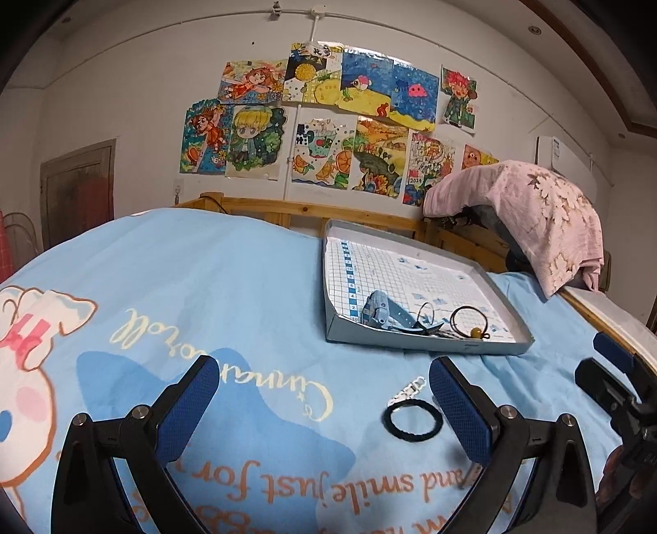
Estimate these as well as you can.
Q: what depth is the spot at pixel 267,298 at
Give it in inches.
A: 10.5 in
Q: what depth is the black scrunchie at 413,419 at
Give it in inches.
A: 8.0 in
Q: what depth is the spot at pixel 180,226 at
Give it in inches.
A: 12.1 in
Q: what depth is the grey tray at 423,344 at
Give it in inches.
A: 10.6 in
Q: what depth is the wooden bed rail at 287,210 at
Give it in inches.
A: 42.7 in
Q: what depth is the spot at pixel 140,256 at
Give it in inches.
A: 9.2 in
